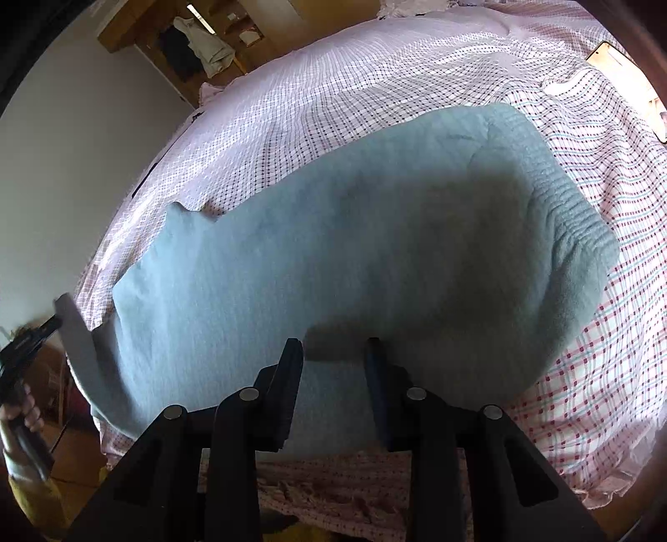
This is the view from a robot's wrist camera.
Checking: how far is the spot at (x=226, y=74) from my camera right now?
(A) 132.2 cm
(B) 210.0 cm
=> (B) 210.0 cm
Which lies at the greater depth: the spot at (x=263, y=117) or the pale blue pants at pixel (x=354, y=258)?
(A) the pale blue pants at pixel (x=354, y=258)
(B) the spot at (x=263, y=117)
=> (B) the spot at (x=263, y=117)
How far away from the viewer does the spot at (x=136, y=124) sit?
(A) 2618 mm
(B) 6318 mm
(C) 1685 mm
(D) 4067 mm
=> (C) 1685 mm
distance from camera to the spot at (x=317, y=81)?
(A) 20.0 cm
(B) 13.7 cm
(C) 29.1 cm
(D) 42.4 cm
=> (C) 29.1 cm
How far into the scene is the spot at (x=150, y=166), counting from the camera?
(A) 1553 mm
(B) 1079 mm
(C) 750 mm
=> (C) 750 mm
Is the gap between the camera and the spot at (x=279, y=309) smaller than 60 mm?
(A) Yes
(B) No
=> (B) No
